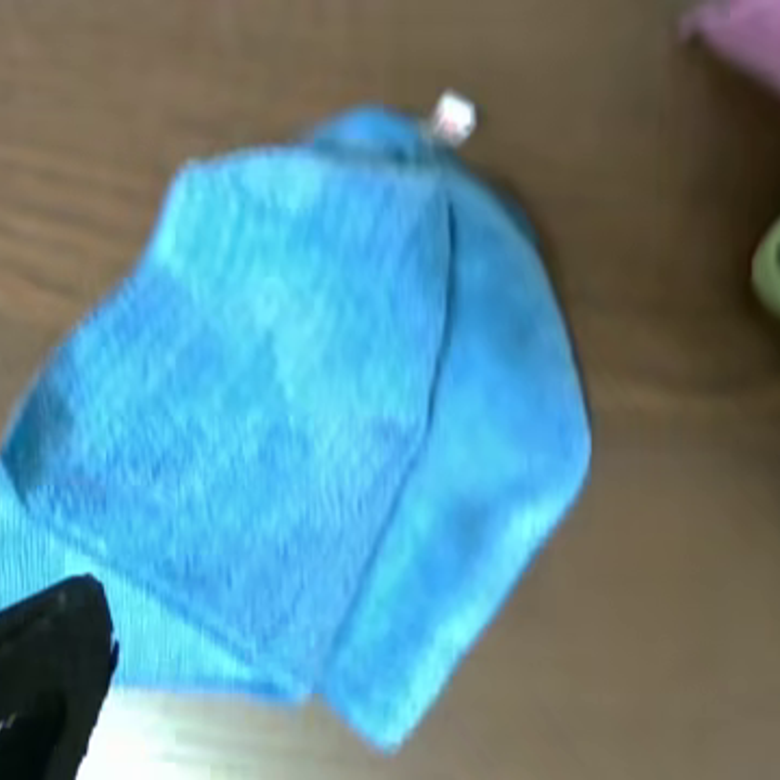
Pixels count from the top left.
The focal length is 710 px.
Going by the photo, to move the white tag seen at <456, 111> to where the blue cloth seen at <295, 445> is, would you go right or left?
left
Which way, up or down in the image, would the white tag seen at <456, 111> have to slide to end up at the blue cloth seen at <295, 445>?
down
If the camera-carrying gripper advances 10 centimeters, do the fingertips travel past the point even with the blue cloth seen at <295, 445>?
no
